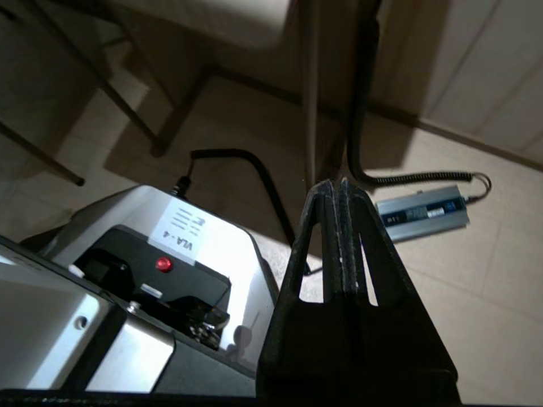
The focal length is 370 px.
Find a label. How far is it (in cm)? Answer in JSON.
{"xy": [176, 236], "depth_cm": 68.6}
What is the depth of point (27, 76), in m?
1.084
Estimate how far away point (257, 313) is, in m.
0.653
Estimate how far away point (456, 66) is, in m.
0.768
